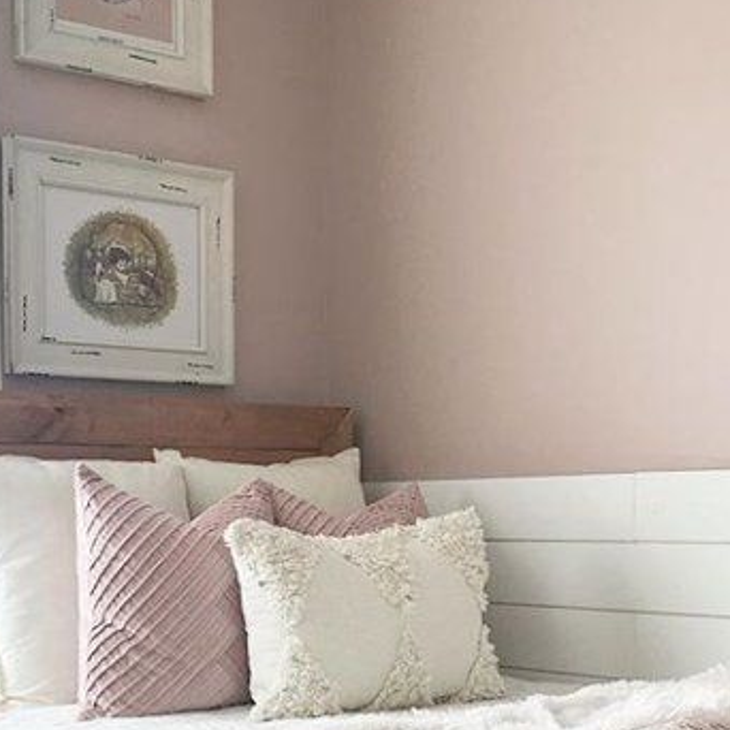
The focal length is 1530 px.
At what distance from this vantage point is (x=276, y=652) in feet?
7.61

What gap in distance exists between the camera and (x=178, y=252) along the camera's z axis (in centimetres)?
316

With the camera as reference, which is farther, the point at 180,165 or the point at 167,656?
the point at 180,165

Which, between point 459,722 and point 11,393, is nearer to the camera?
point 459,722

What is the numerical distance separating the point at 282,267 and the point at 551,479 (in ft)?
2.79

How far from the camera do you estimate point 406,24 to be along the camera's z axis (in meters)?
3.31

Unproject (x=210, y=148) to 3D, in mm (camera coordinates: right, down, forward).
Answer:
(-330, -462, 3260)

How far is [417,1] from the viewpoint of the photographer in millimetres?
3286

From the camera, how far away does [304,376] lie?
3.43 meters

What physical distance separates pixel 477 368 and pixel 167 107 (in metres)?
0.84

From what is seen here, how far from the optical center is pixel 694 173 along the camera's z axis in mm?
2728

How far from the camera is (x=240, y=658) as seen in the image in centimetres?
241

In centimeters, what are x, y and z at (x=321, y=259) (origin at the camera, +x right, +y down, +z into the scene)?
(-10, -24, 348)

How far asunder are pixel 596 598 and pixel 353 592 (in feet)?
2.07

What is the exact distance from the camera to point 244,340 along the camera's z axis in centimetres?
330

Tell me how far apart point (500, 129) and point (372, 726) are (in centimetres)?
155

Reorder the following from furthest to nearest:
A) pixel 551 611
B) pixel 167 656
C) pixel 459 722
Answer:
pixel 551 611, pixel 167 656, pixel 459 722

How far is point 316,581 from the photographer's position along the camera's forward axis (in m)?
2.36

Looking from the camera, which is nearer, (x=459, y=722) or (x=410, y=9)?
(x=459, y=722)

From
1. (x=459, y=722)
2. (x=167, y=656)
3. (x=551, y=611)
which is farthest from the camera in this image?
(x=551, y=611)

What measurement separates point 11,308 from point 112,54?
0.57 metres

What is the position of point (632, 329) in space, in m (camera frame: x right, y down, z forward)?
(0.49, -0.06, 2.82)

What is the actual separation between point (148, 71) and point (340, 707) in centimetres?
145
